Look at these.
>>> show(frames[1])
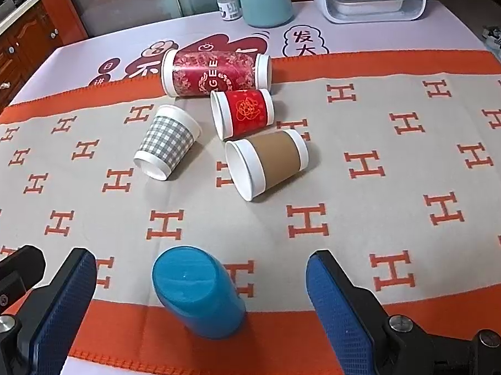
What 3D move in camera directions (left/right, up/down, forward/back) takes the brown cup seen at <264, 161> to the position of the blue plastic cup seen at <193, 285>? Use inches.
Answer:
left: 3.0 in, down: 3.9 in, back: 4.6 in
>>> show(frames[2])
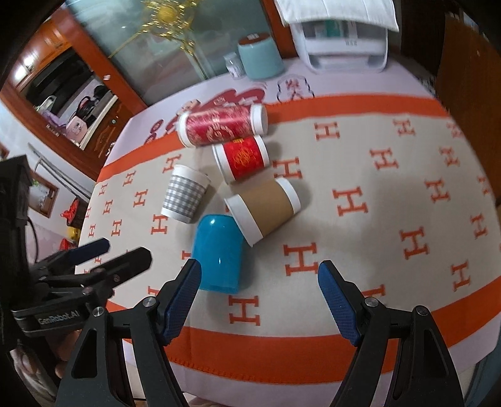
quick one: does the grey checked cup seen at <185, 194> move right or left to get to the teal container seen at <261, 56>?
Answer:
right
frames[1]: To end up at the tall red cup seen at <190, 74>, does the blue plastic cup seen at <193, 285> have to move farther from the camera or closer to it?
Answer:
farther
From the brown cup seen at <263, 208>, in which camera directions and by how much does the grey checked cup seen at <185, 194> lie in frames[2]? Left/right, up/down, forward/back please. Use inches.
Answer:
left: 4.8 in, up: 0.9 in, forward: 2.2 in
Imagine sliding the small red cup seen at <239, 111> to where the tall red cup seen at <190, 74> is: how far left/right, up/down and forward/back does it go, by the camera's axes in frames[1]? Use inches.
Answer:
left: 2.7 in, up: 2.9 in, forward: 3.0 in
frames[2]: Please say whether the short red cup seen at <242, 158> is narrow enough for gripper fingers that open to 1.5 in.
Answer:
no
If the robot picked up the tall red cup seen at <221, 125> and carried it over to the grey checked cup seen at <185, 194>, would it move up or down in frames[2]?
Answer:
down
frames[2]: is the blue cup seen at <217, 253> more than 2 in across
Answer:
yes
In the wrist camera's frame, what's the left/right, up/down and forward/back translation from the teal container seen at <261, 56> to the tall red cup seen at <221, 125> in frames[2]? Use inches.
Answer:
left: 3.0 in, down: 9.9 in, back: 2.3 in
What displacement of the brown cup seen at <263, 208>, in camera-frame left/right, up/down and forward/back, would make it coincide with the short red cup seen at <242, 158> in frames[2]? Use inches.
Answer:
left: 1.2 in, up: 3.0 in, forward: 2.0 in
